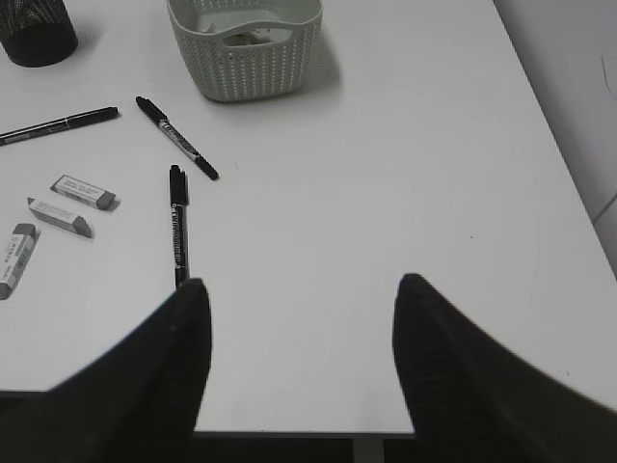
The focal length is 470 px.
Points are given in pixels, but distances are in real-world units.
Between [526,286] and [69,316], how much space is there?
36.3 cm

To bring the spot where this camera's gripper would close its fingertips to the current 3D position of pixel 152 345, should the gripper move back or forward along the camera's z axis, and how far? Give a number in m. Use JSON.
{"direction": "back", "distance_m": 0.035}

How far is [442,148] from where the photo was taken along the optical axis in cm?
48.5

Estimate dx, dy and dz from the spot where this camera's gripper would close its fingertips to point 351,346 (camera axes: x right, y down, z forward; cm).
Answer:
(3.2, 7.5, 23.4)

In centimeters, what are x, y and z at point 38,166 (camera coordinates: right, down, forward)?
(-25.8, -4.4, 45.2)

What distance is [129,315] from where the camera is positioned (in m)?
0.365

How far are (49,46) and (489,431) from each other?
0.604 metres

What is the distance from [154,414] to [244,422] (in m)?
0.266

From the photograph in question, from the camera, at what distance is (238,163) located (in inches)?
18.25

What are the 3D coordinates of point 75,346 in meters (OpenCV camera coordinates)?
(-0.172, 0.098, 0.350)

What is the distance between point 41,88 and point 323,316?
0.401 meters

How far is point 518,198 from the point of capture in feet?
1.470

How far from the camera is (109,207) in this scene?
1.396 ft

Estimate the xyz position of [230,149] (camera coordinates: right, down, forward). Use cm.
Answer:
(-8.0, -6.4, 47.5)

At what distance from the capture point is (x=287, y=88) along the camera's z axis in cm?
51.3

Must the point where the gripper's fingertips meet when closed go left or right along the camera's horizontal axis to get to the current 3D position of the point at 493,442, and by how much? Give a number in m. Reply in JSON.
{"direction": "right", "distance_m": 0.026}

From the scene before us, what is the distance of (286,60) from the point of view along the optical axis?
0.477 metres

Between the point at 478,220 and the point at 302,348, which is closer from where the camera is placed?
the point at 302,348

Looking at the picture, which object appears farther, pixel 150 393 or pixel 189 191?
pixel 189 191

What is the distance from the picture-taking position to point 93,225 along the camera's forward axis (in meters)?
0.414

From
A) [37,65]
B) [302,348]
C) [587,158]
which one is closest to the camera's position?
[302,348]

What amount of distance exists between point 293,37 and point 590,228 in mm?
326

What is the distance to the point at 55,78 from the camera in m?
0.530

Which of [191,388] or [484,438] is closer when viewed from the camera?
[484,438]

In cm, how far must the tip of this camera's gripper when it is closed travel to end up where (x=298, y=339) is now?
24.7

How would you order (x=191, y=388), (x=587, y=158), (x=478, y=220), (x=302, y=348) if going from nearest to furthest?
(x=191, y=388), (x=302, y=348), (x=478, y=220), (x=587, y=158)

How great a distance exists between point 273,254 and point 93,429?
34.0 centimetres
